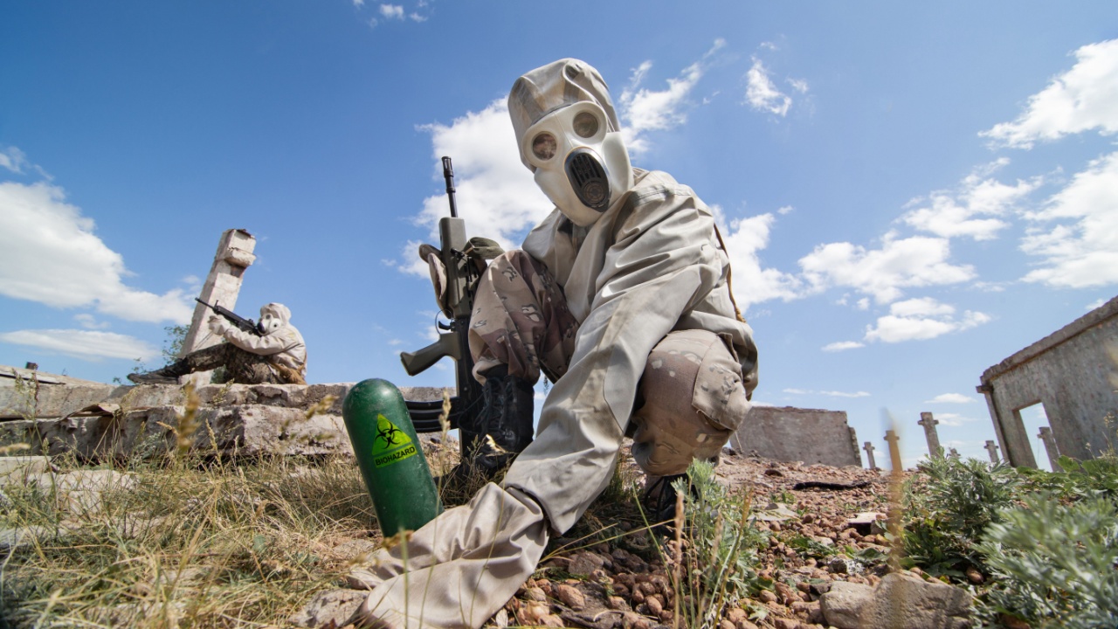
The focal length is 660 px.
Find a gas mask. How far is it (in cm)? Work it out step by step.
Pixel: (578, 162)
Edges: (554, 111), (603, 211)
Size in the image = sqrt((603 - 554)^2 + (211 - 111)^2) = 111 px
Actual size: about 28.0 cm
Depth = focal length * actual size / size in the image = 660 * 28.0 / 111 = 166.5 cm
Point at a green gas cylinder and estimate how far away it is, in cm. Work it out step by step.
Pixel: (390, 457)
Edges: (363, 381), (415, 528)
Size in the image = sqrt((415 - 363)^2 + (528 - 381)^2) = 156 px
Actual size: about 27.7 cm
Depth = focal length * actual size / size in the image = 660 * 27.7 / 156 = 117.2 cm
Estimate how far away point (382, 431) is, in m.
1.17
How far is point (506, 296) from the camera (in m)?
1.81
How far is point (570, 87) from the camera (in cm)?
174.1
